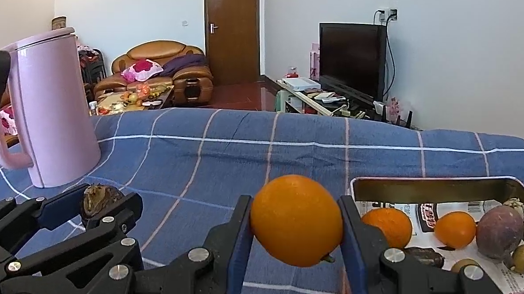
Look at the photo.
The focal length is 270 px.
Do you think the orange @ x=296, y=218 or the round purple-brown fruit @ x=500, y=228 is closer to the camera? The orange.
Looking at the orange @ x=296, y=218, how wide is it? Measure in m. 0.032 meters.
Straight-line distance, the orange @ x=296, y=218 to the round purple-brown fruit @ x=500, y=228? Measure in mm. 193 millimeters.
